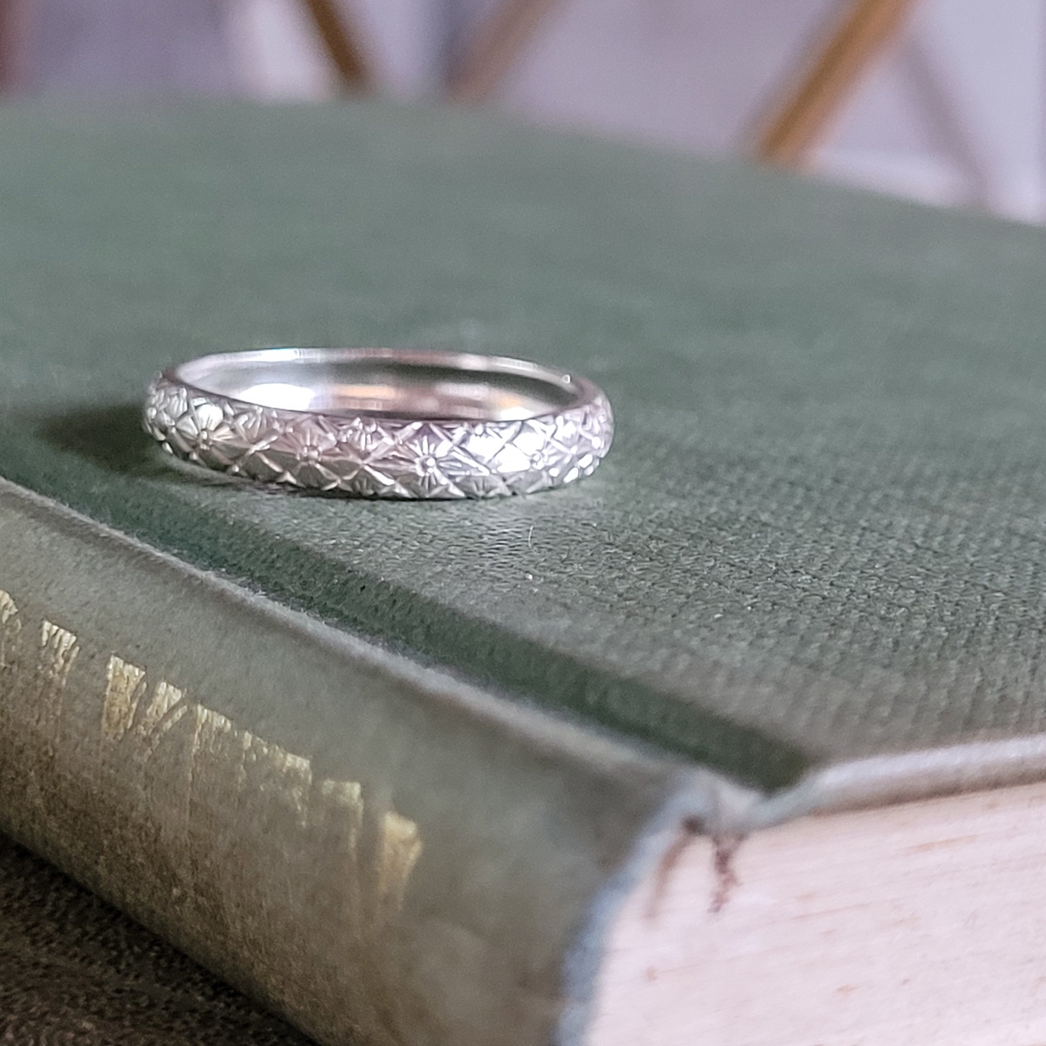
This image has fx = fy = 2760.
The estimate for the length of the silver ring is 2.1 centimeters.
